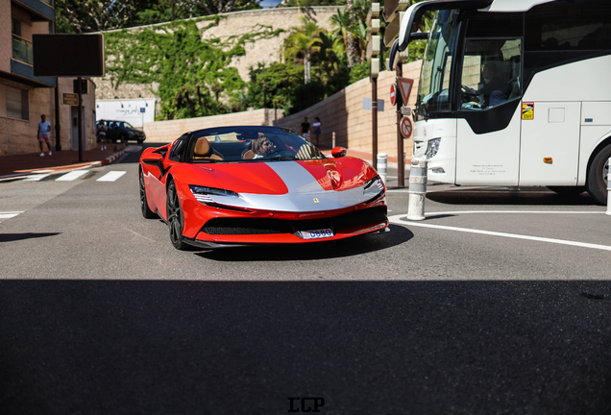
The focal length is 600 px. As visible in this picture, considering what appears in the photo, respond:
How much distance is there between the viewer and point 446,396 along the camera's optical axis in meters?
2.40

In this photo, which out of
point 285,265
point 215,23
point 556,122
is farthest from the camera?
point 215,23

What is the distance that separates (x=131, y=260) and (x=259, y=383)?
305cm

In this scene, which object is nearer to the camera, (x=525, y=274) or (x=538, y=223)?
(x=525, y=274)

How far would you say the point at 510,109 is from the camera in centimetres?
955

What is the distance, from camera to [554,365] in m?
2.71

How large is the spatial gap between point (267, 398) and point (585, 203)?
9408 mm

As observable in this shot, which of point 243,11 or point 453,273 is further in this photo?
point 243,11

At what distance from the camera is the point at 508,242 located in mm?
6062

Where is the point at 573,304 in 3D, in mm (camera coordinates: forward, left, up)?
(3752, -1677, -605)

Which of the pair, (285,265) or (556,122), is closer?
(285,265)

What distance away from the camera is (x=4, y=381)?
2553 millimetres

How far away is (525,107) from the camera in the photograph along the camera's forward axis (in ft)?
31.3

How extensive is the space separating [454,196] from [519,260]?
20.4 feet

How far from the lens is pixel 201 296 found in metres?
4.00

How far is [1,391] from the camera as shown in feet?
8.05

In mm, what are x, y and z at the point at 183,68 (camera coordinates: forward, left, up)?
(60469, 12372, 14022)

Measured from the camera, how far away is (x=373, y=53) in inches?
551

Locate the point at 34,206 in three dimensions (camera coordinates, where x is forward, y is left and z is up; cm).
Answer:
(988, 448, 2)

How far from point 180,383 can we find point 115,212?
22.2ft

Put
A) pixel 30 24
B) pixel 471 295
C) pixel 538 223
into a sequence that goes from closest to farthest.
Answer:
pixel 471 295, pixel 538 223, pixel 30 24

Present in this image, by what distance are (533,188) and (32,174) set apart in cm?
1334

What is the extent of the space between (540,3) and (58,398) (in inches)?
367
